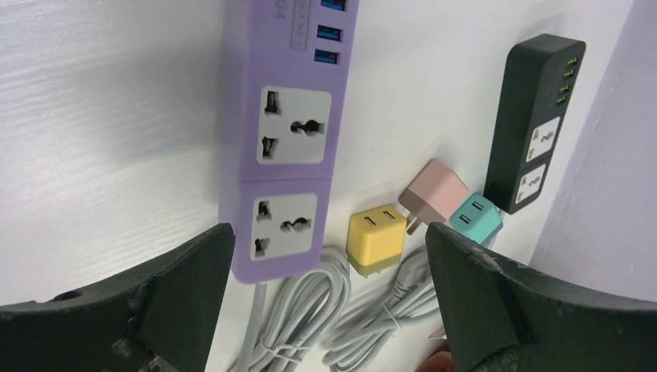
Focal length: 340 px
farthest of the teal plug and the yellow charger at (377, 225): The teal plug
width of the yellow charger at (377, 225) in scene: 4.4cm
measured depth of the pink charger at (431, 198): 25.8cm
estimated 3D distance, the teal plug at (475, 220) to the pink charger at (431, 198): 8.8cm
